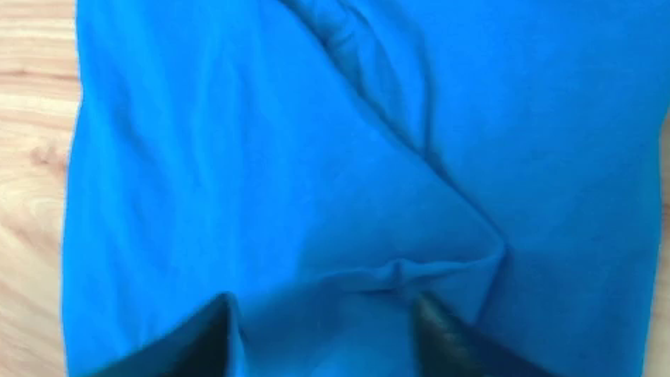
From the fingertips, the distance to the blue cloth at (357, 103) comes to 5.7 cm.
